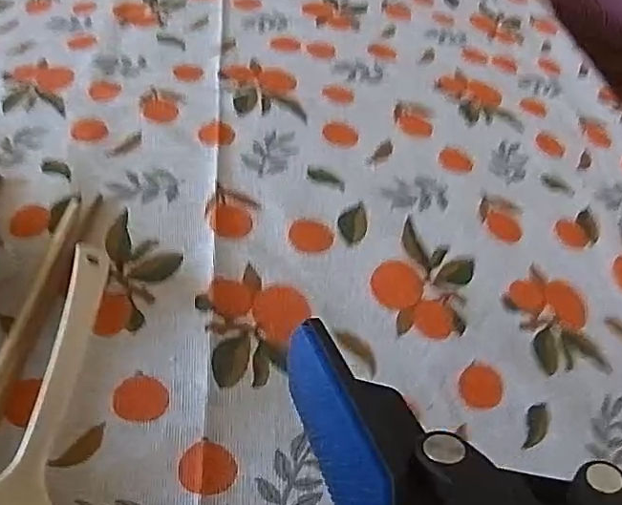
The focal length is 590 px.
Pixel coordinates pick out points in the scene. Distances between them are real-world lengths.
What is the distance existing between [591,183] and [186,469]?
276 millimetres

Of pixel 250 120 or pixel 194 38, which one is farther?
pixel 194 38

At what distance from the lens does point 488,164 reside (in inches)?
12.78

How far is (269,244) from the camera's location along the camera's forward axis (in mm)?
265

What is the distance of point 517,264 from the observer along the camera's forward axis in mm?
279

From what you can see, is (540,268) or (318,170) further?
(318,170)

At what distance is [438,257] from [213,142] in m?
0.130

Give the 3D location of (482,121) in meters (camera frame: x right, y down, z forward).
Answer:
(0.109, -0.076, 0.349)

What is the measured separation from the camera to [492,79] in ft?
1.258

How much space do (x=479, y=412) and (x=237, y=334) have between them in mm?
104

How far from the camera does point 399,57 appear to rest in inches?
15.13

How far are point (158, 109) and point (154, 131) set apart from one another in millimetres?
20

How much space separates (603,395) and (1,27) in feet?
1.434

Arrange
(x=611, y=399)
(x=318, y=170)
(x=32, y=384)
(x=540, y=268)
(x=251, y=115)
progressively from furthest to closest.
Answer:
(x=251, y=115), (x=318, y=170), (x=540, y=268), (x=611, y=399), (x=32, y=384)

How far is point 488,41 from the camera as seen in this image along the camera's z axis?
42.1 cm

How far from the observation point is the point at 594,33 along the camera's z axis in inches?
29.46

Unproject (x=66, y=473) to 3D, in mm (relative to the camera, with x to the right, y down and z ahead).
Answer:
(-80, 80, 184)

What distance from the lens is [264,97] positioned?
33.5 cm

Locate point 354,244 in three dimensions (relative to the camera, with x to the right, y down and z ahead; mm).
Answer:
(20, -3, 272)

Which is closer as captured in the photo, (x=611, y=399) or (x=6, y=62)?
(x=611, y=399)

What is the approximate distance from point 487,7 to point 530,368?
33.8 centimetres

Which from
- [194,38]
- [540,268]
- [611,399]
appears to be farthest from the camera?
[194,38]

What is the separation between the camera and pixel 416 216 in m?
0.290
